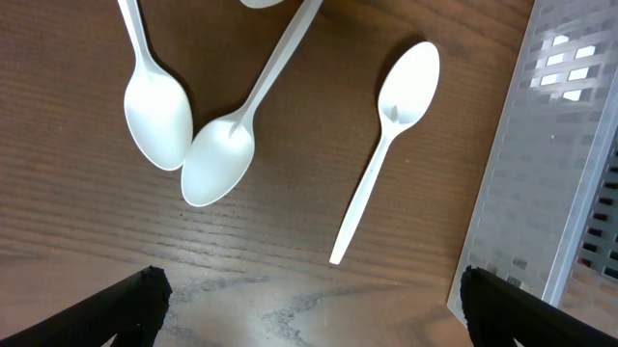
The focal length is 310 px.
the smooth white handle at 368,182 lateral displacement	Right by 0.042 metres
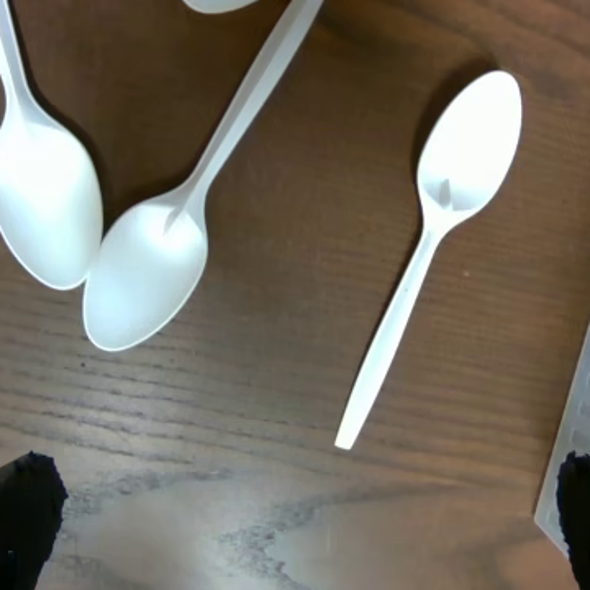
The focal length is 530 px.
the smooth white handle at 400,310 lateral displacement	Right by 0.042 metres
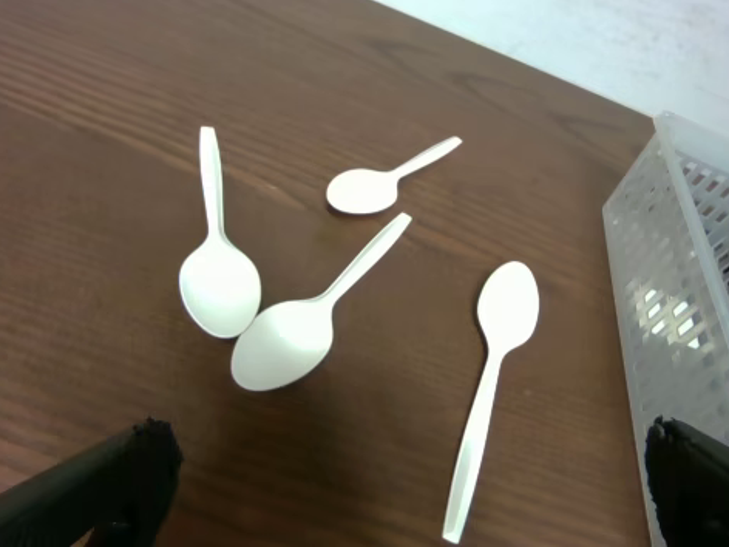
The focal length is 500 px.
the white spoon at 220,275 lateral displacement	Left by 0.091 metres
